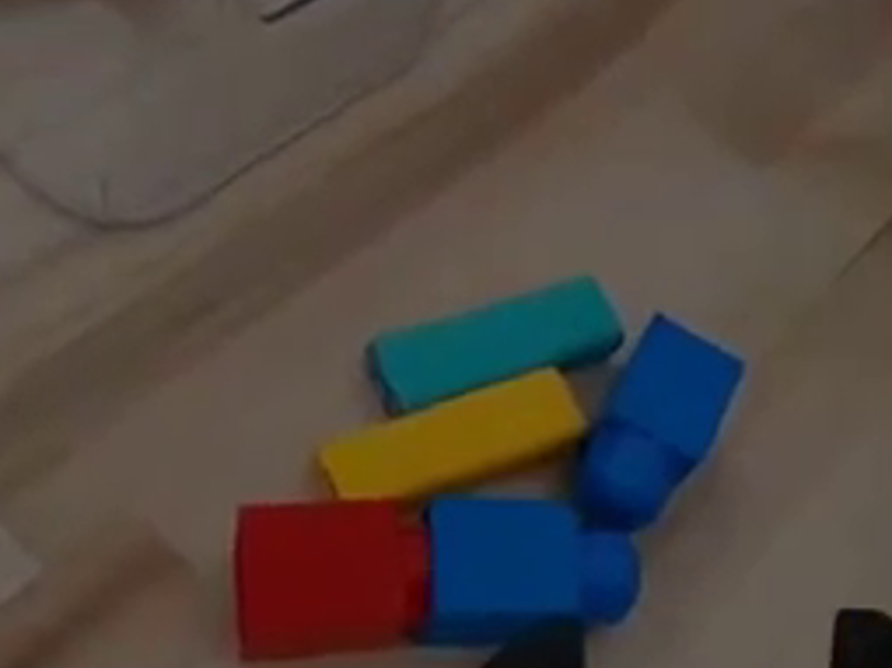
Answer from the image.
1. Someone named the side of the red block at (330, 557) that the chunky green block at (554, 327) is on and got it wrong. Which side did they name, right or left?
left
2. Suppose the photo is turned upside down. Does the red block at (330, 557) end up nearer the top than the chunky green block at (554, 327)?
yes
